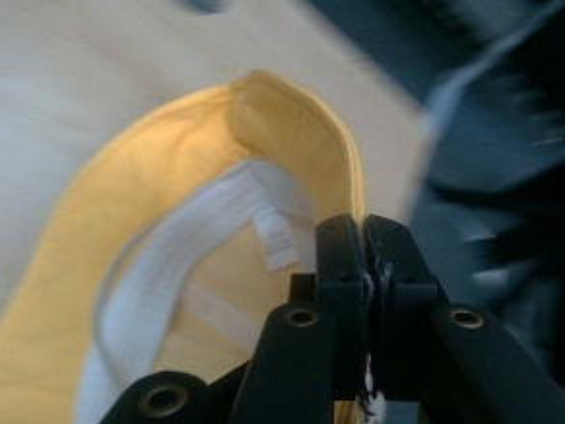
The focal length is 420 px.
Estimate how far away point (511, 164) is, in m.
1.844
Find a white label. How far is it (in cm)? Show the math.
Pixel: (272, 226)
Endpoints: (267, 208), (283, 265)
Apparent size = √((283 − 267)² + (265 − 208)²) = 59 px
Physical size ≈ 3.8 cm
Depth = focal length × physical size ÷ apparent size = 420 × 3.8 ÷ 59 = 27.1 cm
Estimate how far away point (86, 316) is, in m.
0.221
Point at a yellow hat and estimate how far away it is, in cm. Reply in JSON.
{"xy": [191, 209], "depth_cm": 25.9}
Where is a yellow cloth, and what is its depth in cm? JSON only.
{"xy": [26, 354], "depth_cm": 20.2}
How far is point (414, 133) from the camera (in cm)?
43.8
